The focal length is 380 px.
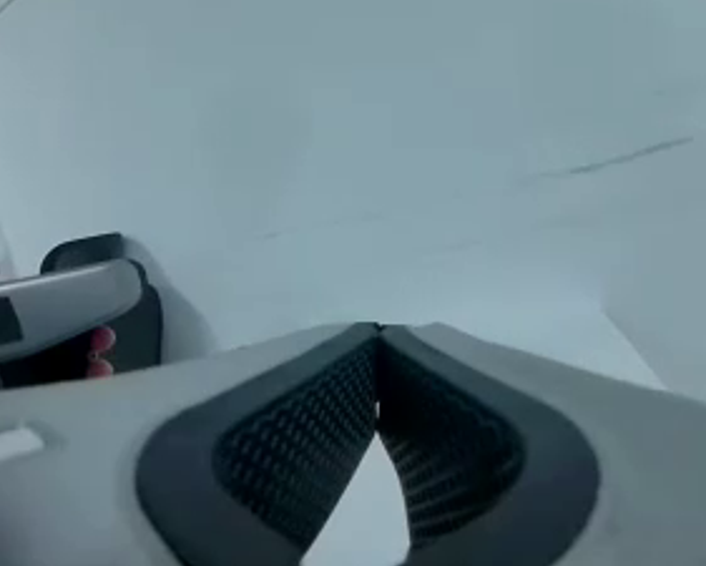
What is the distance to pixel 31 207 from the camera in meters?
1.211

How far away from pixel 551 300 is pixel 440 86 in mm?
529

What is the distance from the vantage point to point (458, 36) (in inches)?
25.85

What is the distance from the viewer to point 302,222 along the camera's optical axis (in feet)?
2.949

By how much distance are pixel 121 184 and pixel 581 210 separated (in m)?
1.218

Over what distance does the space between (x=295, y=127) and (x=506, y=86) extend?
0.485 metres

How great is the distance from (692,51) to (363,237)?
33.66 inches

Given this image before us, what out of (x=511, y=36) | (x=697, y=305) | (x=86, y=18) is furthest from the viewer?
(x=86, y=18)

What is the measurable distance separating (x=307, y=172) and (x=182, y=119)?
39.0cm

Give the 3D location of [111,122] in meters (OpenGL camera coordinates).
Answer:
(-0.735, 0.426, -0.976)

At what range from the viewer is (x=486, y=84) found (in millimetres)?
679

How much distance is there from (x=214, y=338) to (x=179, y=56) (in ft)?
2.549

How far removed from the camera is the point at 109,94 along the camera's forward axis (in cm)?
95.0

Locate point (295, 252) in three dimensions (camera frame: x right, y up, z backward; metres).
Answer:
(-0.139, 0.069, -0.931)

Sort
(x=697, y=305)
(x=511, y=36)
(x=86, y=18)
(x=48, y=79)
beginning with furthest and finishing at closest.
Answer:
(x=48, y=79)
(x=86, y=18)
(x=697, y=305)
(x=511, y=36)

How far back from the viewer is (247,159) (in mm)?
886

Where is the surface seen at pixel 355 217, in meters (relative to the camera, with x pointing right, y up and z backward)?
(0.005, 0.144, -0.859)

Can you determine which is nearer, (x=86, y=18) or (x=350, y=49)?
(x=350, y=49)

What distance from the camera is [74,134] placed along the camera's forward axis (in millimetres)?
1039

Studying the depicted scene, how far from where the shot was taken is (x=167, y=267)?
1071mm

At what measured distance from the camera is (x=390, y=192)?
816mm

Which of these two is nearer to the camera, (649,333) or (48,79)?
(649,333)
